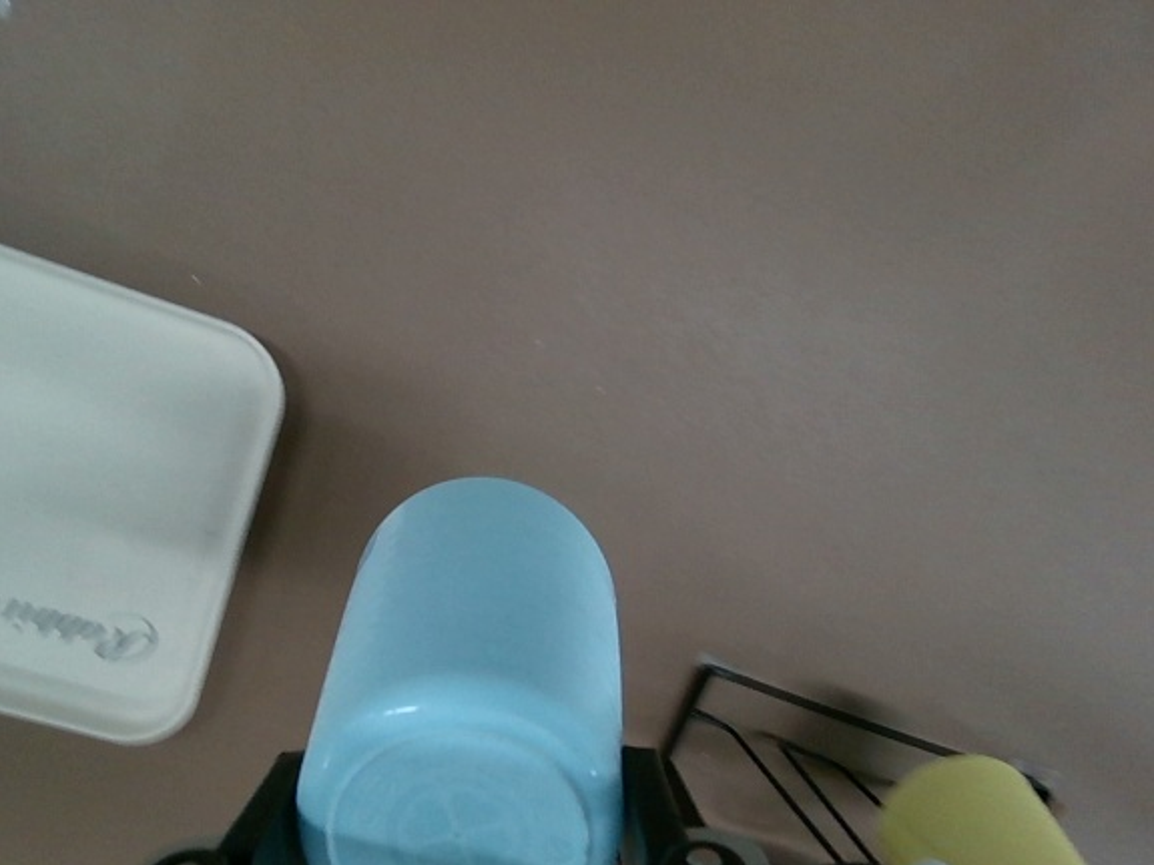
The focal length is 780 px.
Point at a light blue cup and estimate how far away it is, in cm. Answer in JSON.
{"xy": [460, 797], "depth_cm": 13.1}
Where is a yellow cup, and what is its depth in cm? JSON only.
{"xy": [968, 813], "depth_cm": 33.9}
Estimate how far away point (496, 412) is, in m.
0.388
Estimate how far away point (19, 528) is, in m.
0.375
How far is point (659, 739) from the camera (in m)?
0.433
